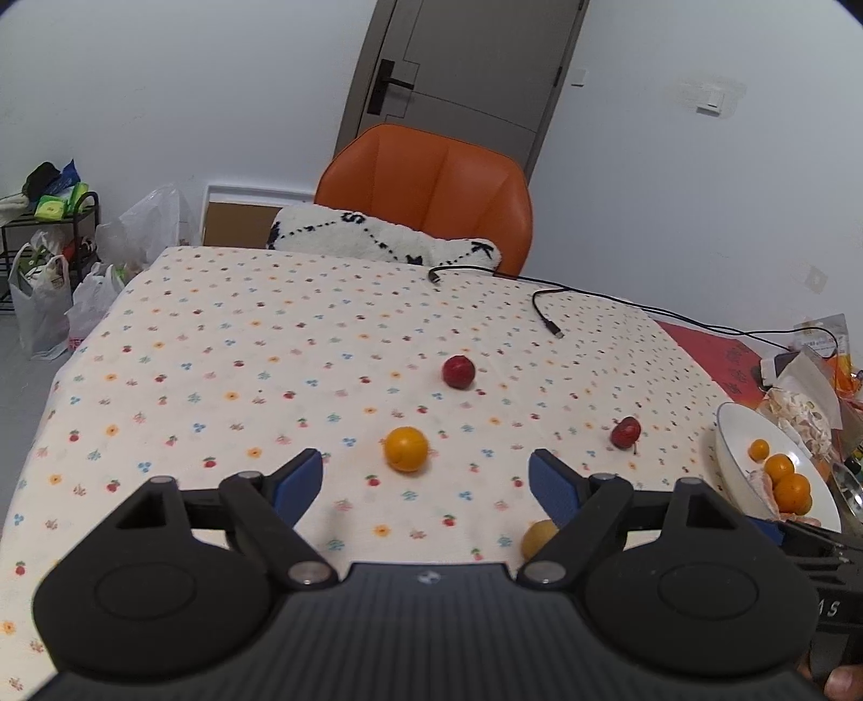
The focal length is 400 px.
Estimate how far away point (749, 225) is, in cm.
77.1
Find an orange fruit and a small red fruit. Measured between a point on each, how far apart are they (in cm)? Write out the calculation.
Orange fruit: pixel (405, 446), depth ≈ 21.3 cm
Small red fruit: pixel (457, 371), depth ≈ 29.6 cm
Difference in the image plane ≈ 5.1 cm
Depth difference = 29.6 - 21.3 = 8.3 cm
Straight-line distance = √(difference in the image plane² + depth difference²) = √(5.1² + 8.3²) = 9.7 cm
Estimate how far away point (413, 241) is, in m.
0.802
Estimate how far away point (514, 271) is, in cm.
82.8
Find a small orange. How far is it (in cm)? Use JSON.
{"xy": [759, 448], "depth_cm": 31.8}
